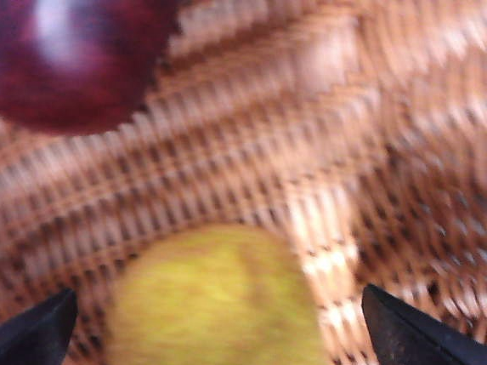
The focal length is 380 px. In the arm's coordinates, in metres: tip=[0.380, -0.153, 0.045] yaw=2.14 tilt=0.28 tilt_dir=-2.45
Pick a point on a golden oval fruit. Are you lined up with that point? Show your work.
Golden oval fruit: at (219, 319)
Where the gripper would land: (224, 297)
Offset right in the image ≈ 0.000 m
Offset up in the image ≈ 0.007 m (measured parallel to the ground, though from here the point appears below the landing spot)
Image right, in the arm's axes = (cos(yaw), sin(yaw)) = (cos(2.14), sin(2.14)) = (-0.539, 0.842)
Image up, in the arm's axes = (-sin(yaw), cos(yaw)) = (-0.842, -0.539)
Move = offset right × image right + offset up × image up = 0.000 × (-0.539, 0.842) + 0.007 × (-0.842, -0.539) = (-0.006, -0.004) m
Target = tip + move = (0.380, -0.153) + (-0.006, -0.004) = (0.374, -0.157) m
Distance to move = √((-0.006)² + (-0.004)²) = 0.007 m
Lined up (within 0.02 m)? 0.007 < 0.02, so yes
